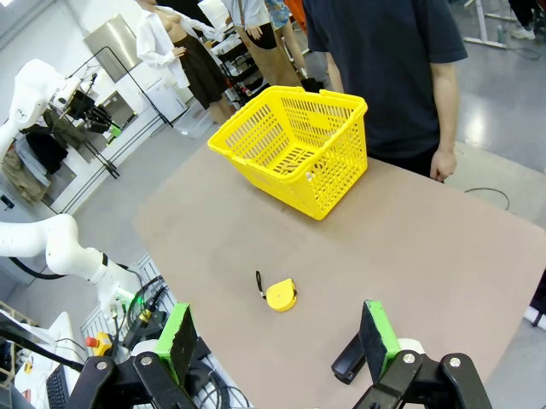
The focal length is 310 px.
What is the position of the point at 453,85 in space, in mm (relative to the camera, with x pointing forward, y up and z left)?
(646, 318, -458)

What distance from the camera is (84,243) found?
10.822 ft

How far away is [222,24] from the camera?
2.43m

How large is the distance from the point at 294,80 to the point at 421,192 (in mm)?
1839

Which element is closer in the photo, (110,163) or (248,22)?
(248,22)

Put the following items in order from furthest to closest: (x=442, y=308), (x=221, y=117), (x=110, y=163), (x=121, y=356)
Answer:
(x=110, y=163), (x=221, y=117), (x=121, y=356), (x=442, y=308)

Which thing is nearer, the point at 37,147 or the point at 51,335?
the point at 51,335

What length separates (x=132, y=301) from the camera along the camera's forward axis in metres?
0.98

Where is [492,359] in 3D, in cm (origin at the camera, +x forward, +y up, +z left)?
(36.2, -23.8, -35.0)

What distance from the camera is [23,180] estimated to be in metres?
3.21

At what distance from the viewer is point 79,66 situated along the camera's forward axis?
132.44 inches

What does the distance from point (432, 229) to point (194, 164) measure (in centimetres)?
88.3

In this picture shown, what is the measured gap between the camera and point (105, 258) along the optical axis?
954mm

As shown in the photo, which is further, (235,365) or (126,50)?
(126,50)

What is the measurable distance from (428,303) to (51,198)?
16.205 ft

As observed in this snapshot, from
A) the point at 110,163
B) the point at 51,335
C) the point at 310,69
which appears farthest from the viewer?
the point at 110,163

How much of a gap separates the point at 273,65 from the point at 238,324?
193.7 centimetres

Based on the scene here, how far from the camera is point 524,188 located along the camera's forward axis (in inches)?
53.85

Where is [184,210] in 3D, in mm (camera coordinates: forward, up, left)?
(980, -1, 289)

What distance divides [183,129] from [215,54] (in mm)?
1229

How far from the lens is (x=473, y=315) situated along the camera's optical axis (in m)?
0.42

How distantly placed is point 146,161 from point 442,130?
376.1 centimetres

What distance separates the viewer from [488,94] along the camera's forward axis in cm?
192.1
